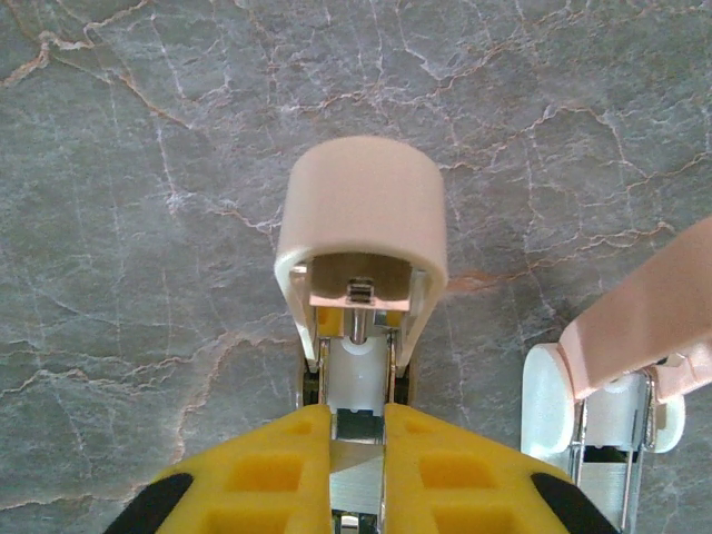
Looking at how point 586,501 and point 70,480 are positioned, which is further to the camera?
point 70,480

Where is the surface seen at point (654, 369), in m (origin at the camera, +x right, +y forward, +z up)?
(0.067, 0.097, -0.024)

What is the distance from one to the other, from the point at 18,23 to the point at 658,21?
170 mm

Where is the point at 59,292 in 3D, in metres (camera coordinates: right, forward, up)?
(-0.084, 0.120, -0.008)

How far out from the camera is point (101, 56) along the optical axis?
0.380 feet

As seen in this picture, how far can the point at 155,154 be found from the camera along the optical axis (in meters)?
0.117

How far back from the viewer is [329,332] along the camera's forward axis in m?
0.094

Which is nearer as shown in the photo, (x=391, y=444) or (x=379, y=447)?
(x=391, y=444)

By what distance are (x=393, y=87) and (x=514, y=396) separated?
91mm

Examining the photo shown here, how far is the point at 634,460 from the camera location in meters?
0.102

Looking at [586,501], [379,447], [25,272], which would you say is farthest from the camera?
[25,272]

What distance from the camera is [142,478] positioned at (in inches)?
4.86

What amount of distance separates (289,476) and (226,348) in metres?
0.058

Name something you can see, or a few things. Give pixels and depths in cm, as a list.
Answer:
- counter (134, 223): 11.9 cm
- pink stapler (362, 206): 5.0 cm

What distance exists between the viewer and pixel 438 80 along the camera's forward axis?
116mm

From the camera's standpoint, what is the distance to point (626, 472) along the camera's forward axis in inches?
4.05

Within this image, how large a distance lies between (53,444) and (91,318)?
38 millimetres

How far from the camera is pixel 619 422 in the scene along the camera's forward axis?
10.1cm
